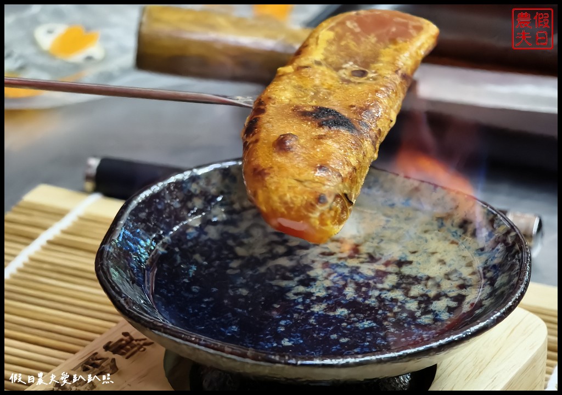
From the viewpoint of this photo, the wooden stand is thirty-two centimetres away.
The speckled glaze plate at (311, 288) has a depth from the camera of thirty-two centimetres.
The metal skewer is at a depth of twenty-nine centimetres.
The range from the camera to pixel (501, 61) is fifty-two centimetres.
The wooden stand at (457, 371) and the bamboo mat at (74, 291) sit about fifteen centimetres from each other.
Of pixel (279, 33) and pixel (369, 257), the shallower in depth is pixel (369, 257).
